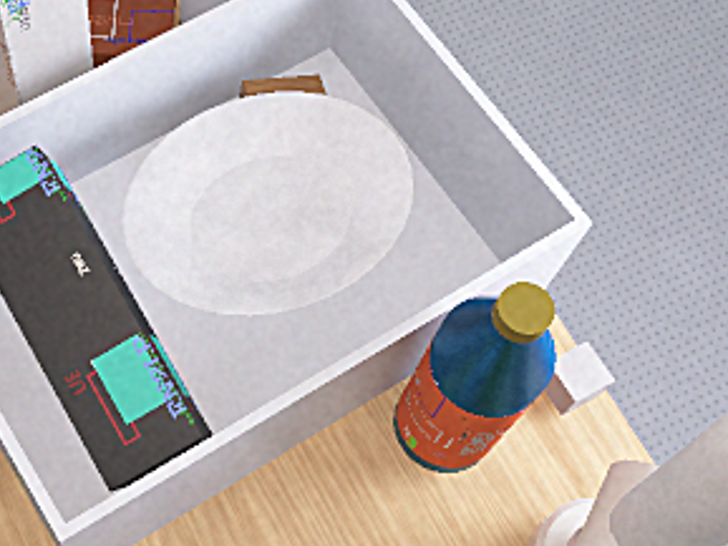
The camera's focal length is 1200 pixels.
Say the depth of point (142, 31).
around 35.4 inches
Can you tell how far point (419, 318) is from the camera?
around 28.9 inches
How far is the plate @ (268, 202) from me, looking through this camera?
around 31.0 inches
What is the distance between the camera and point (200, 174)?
around 31.7 inches
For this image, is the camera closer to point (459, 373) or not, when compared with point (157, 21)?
yep
